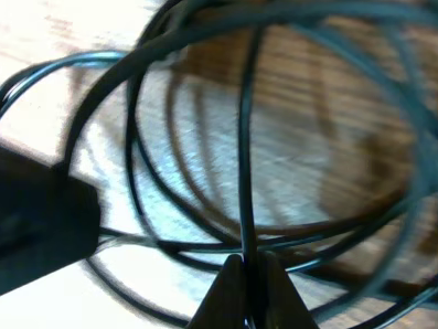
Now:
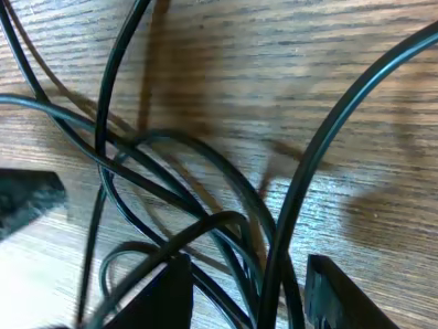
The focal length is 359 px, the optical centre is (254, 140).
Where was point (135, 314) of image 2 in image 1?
on the gripper
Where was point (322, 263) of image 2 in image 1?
on the gripper
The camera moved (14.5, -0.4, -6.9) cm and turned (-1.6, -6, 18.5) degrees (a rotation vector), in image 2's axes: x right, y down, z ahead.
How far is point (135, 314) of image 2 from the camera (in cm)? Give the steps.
Same point in image 1: it moves with the camera, so can't triangulate
Depth by eye ≈ 6.2 cm
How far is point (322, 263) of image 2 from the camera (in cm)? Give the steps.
Same point in image 1: it moves with the camera, so can't triangulate
Depth by eye ≈ 8.6 cm
